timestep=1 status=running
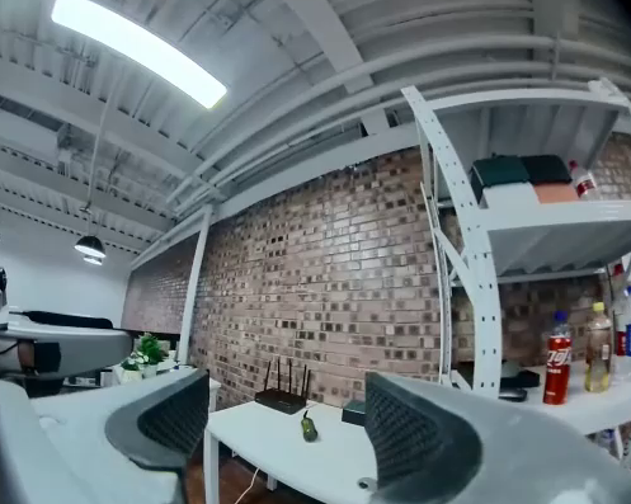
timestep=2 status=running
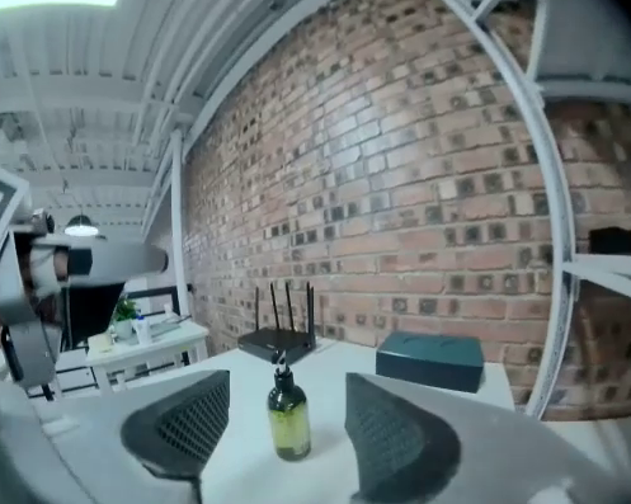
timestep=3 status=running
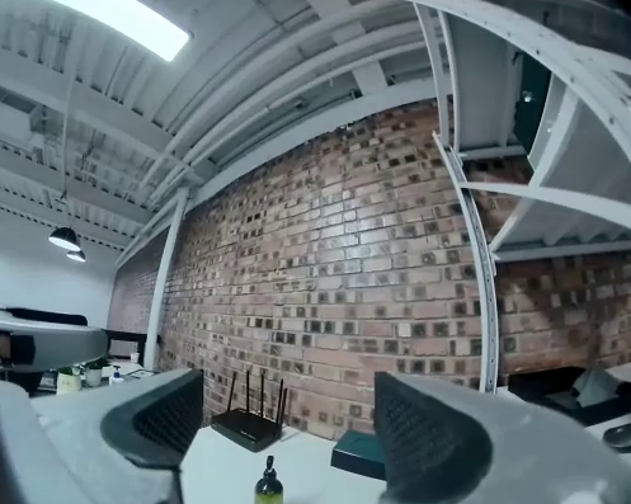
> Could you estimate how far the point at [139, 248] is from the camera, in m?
2.82
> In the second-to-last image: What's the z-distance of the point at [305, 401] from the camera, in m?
0.21
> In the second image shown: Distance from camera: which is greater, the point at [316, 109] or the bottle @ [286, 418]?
point at [316, 109]
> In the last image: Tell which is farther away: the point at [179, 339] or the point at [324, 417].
point at [179, 339]
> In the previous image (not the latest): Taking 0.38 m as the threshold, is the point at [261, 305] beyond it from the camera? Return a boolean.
true
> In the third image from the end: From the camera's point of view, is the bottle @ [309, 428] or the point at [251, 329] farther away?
point at [251, 329]
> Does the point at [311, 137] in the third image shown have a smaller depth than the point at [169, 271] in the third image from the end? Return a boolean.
true
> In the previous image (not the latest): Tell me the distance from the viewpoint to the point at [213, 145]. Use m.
1.26
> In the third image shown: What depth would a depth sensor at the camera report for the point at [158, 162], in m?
1.38
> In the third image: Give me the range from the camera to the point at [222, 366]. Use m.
0.89
